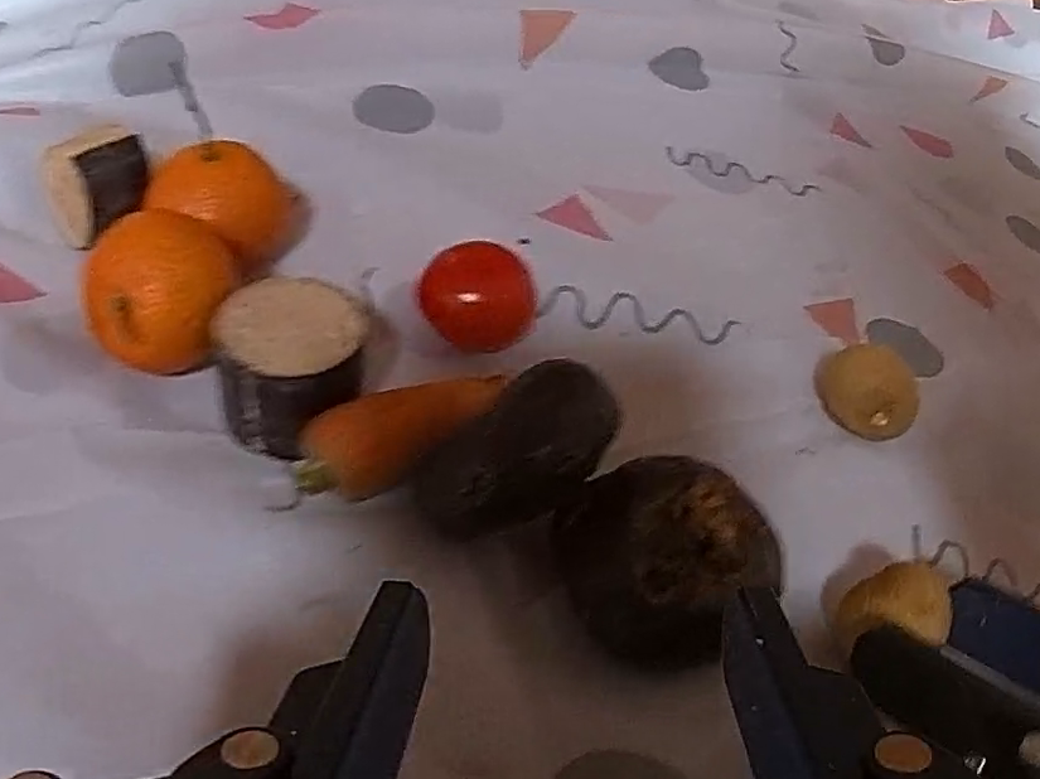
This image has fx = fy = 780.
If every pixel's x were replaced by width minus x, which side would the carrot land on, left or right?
right
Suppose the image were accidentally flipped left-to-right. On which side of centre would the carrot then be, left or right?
right
